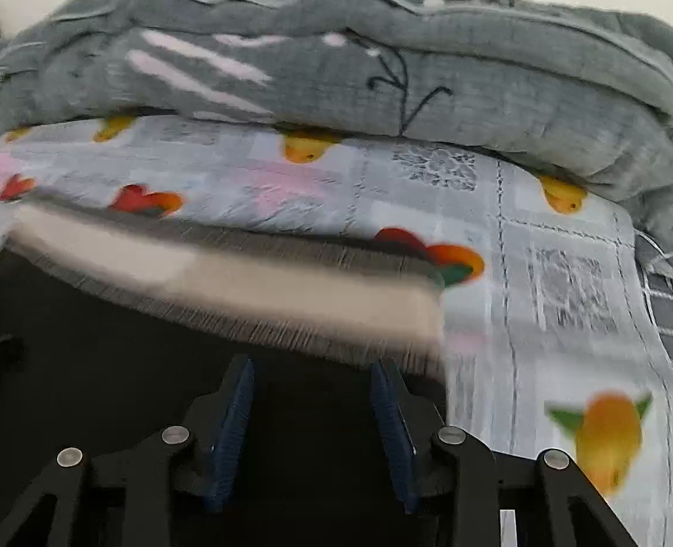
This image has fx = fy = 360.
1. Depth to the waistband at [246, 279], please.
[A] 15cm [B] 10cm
[A]
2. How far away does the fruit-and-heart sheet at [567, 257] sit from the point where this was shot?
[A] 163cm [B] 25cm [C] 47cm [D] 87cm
[B]
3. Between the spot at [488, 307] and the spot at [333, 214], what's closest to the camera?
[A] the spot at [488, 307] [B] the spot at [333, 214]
[A]
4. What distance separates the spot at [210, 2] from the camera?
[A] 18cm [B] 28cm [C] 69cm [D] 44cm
[B]
